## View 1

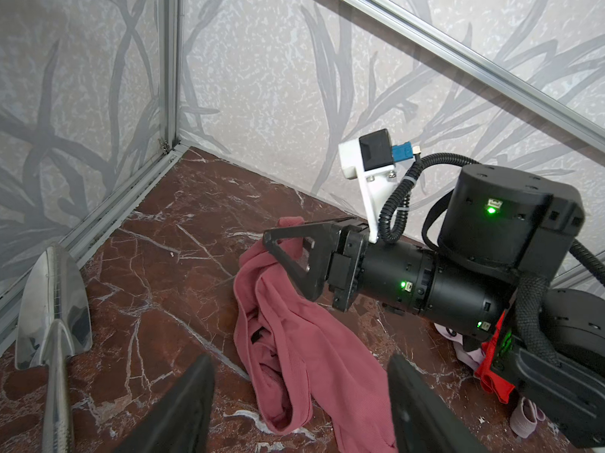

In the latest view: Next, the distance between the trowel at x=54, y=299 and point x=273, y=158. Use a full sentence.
The 3D distance between the trowel at x=54, y=299 and point x=273, y=158 comes to 48.8 cm.
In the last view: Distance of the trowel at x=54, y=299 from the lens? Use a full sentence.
Measured from the camera, the trowel at x=54, y=299 is 32.4 cm away.
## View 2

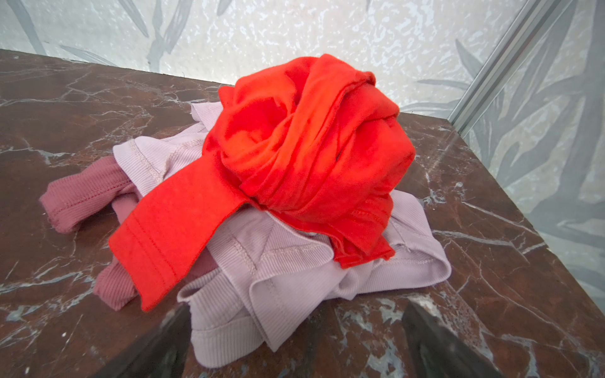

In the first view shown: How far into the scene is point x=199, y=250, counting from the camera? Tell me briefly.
The distance from the camera to point x=199, y=250 is 45.9 cm.
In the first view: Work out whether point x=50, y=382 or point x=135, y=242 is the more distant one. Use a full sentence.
In terms of distance to the camera, between point x=50, y=382 and point x=135, y=242 the larger belongs to point x=135, y=242.
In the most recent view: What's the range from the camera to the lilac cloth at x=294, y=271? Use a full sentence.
The lilac cloth at x=294, y=271 is at a depth of 12.9 cm.
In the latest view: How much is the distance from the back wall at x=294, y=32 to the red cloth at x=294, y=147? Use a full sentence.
The 3D distance between the back wall at x=294, y=32 and the red cloth at x=294, y=147 comes to 33.6 cm.
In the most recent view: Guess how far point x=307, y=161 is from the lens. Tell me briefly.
The distance between the lens and point x=307, y=161 is 11.5 cm.
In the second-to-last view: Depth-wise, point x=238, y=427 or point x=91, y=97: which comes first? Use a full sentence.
Out of point x=238, y=427 and point x=91, y=97, closest to the camera is point x=238, y=427.
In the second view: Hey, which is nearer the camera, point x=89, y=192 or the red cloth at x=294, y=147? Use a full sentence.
Between point x=89, y=192 and the red cloth at x=294, y=147, the one more in the foreground is the red cloth at x=294, y=147.
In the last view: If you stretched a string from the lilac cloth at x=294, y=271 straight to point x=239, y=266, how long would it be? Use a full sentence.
Measured in 3D, the distance from the lilac cloth at x=294, y=271 to point x=239, y=266 is 3.3 cm.
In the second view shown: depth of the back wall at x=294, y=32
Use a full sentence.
Along the camera's viewing axis, the back wall at x=294, y=32 is 36.0 cm out.
